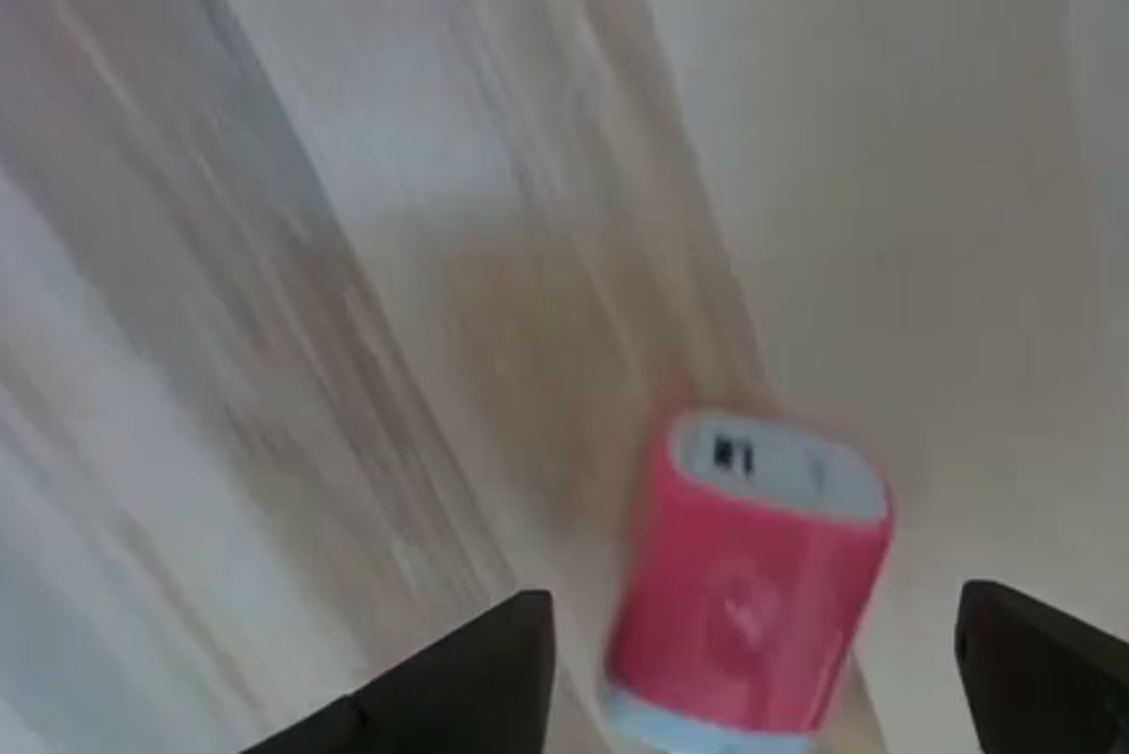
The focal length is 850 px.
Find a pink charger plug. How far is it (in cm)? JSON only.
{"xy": [767, 536], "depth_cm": 9.4}
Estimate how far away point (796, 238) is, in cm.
10.8
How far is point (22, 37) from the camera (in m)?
0.097
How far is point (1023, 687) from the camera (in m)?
0.090
